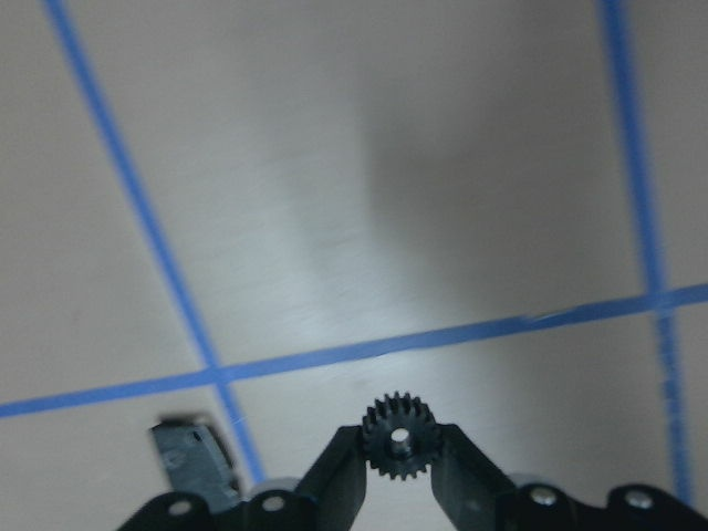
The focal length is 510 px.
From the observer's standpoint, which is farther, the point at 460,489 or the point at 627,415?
the point at 627,415

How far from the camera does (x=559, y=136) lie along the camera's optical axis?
0.23 m

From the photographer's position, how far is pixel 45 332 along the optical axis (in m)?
0.30

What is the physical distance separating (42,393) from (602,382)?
32.8 cm

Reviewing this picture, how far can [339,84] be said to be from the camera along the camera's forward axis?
0.23 metres

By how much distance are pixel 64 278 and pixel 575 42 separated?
11.21 inches

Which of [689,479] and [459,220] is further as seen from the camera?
[689,479]

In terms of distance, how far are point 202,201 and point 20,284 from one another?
0.410 ft

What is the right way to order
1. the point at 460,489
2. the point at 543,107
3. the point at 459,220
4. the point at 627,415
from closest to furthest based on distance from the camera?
the point at 460,489, the point at 543,107, the point at 459,220, the point at 627,415

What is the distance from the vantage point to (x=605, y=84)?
22.2 cm

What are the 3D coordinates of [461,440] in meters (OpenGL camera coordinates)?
(0.028, -0.046, -0.135)

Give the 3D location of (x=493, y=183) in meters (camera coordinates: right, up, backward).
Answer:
(0.065, 0.040, -0.242)

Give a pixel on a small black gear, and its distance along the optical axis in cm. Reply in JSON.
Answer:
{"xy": [401, 440], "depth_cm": 14.8}

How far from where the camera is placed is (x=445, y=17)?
220 mm

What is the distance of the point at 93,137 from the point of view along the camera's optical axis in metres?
0.26

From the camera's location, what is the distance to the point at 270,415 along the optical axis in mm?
302

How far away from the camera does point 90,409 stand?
31.7 centimetres

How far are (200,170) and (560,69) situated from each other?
0.17 metres
